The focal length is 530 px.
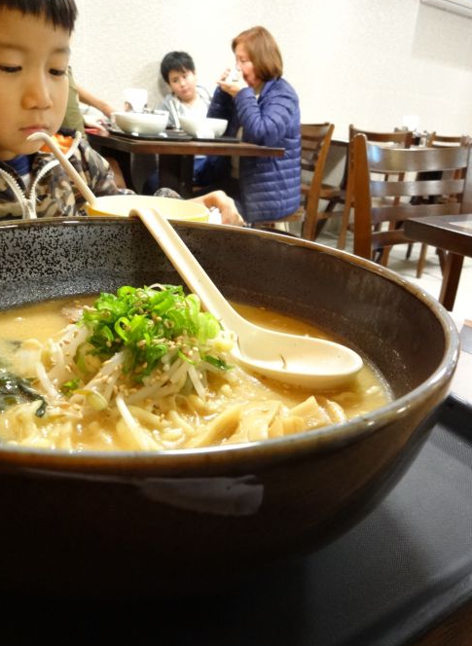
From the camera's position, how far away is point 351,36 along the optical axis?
637 centimetres

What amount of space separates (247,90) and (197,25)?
191 centimetres

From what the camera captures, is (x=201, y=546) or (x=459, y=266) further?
(x=459, y=266)

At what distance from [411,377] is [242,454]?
0.41 meters

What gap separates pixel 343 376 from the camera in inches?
27.7

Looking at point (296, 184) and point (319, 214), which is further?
point (319, 214)

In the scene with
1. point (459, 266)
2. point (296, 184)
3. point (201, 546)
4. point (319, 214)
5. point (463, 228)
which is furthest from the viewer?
point (319, 214)

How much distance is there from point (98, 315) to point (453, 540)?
1.59ft

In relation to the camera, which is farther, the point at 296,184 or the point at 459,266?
the point at 296,184

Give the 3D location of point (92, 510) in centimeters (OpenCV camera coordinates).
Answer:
(-8, 10, 28)

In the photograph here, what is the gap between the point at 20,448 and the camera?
0.89ft

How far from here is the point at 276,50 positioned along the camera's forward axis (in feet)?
13.2

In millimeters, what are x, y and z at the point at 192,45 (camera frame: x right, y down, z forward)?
(-439, -2785, 5337)

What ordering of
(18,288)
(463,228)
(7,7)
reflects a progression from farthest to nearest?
(463,228), (7,7), (18,288)

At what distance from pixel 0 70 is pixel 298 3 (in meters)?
5.63

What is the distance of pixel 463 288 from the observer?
447cm

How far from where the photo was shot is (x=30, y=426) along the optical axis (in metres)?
0.59

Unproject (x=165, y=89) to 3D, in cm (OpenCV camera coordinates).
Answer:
(-70, -234, 532)

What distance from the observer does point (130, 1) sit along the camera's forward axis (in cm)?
484

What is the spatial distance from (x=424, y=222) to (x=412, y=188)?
1106mm

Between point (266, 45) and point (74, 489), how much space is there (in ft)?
14.0

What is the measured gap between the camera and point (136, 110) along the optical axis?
3845 mm

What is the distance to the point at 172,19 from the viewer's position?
16.8 feet
